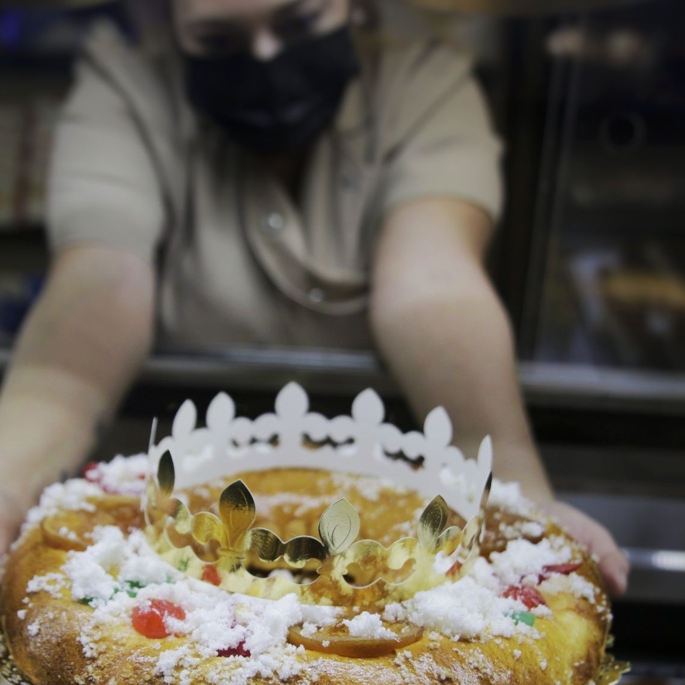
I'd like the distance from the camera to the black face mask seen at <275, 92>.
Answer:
about 1.015m
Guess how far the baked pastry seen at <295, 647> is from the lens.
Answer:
about 0.753m
